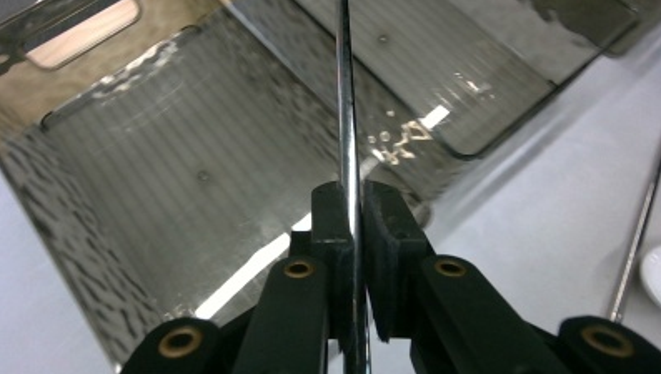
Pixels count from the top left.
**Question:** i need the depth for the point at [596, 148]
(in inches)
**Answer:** 10.6 in

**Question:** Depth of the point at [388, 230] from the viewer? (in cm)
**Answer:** 7.9 cm

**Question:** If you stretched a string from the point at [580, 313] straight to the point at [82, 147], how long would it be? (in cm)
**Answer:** 36.7 cm

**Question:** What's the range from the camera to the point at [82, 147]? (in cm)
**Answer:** 27.1 cm

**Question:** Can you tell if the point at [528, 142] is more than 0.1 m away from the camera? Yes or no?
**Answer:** yes

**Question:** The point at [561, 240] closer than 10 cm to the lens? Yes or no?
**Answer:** no

